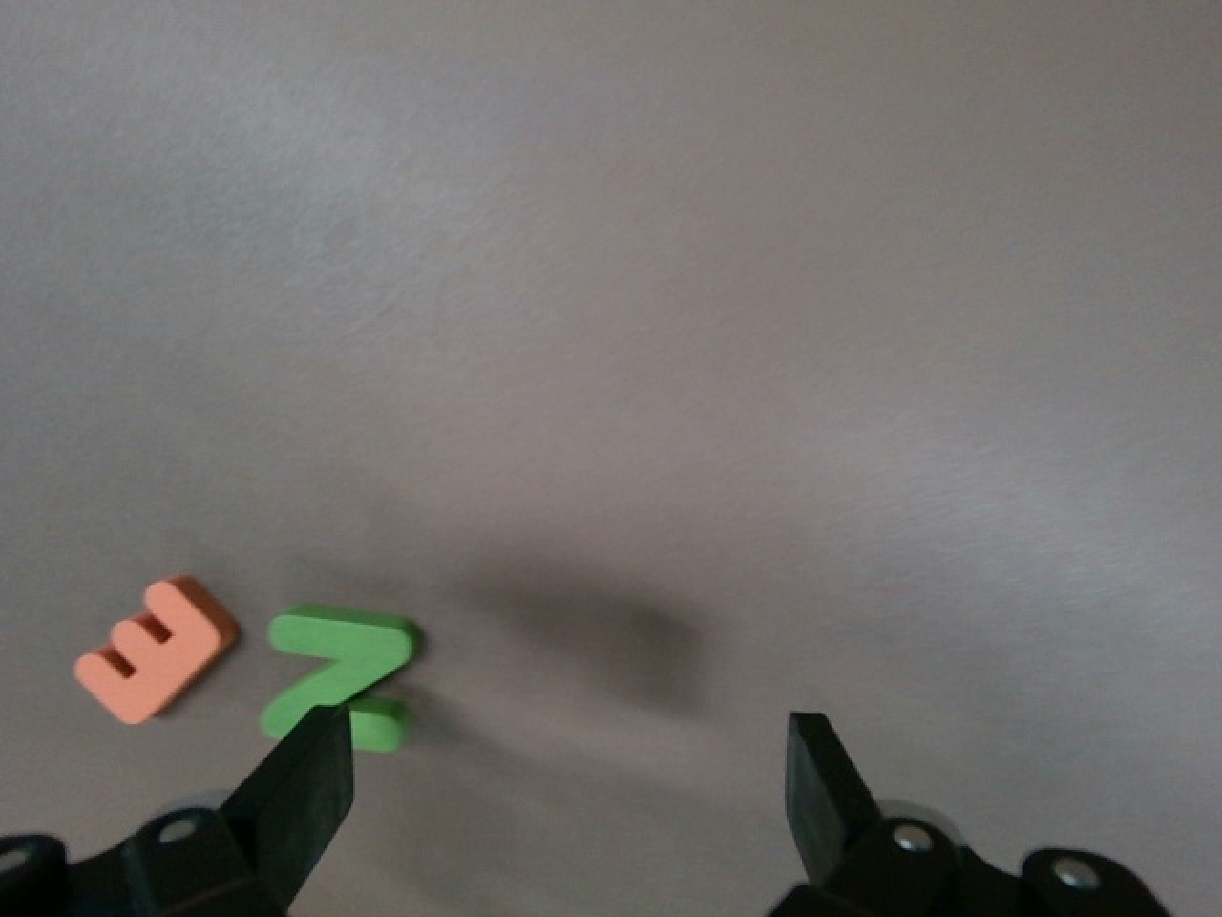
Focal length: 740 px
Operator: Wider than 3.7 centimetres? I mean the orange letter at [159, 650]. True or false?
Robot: False.
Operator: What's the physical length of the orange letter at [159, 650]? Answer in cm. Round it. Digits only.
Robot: 3
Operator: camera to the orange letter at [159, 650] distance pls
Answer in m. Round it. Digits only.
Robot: 0.17
